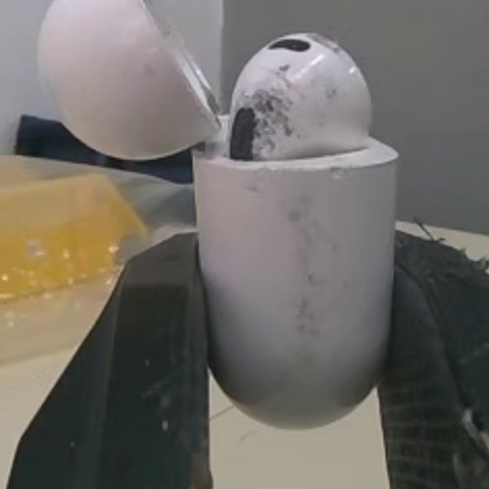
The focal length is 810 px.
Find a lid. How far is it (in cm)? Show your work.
Position in the image: (129, 90)
Edges: (61, 114), (174, 34)
Size in pixels = √((174 - 61)² + (114 - 34)²) = 138 px
True size ≈ 1.4 cm
Depth = focal length × true size / size in pixels = 810 × 1.4 / 138 = 8.2 cm
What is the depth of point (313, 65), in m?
0.080
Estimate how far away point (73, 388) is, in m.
0.069
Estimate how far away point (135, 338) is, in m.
0.073
